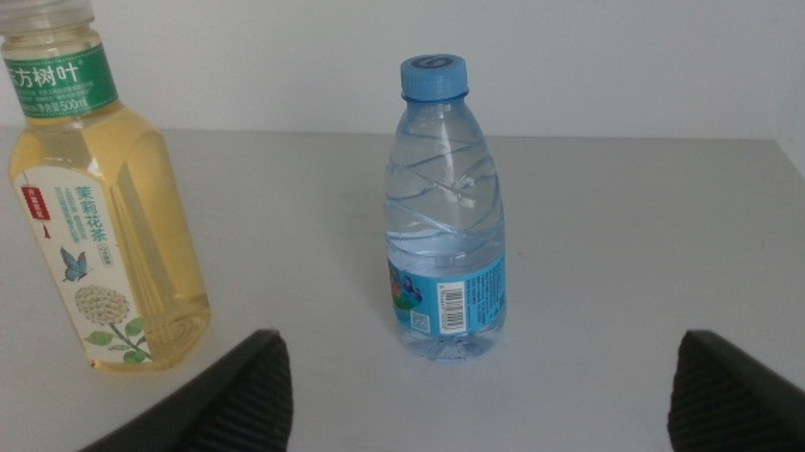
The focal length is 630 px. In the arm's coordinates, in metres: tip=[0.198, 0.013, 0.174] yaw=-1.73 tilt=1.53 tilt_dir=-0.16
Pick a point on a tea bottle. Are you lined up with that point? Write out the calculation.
Tea bottle: at (92, 190)
Where the gripper would land if lowered vertically: below the image
Error right in the image ≈ -0.173 m
Error up in the image ≈ 0.178 m
Image right, in the arm's axes = (cos(yaw), sin(yaw)) = (cos(-1.73), sin(-1.73)) = (-0.159, -0.987)
Image up, in the arm's axes = (-sin(yaw), cos(yaw)) = (0.987, -0.159)
Move = error right · image right + error up · image up = -0.173 · (-0.159, -0.987) + 0.178 · (0.987, -0.159) = (0.203, 0.142) m
New position = tip + move = (0.198, 0.013) + (0.203, 0.142) = (0.401, 0.155) m
Distance to move = √(0.203² + 0.142²) = 0.248 m
Lined up (within 0.02 m)? 0.248 ≥ 0.02, so no
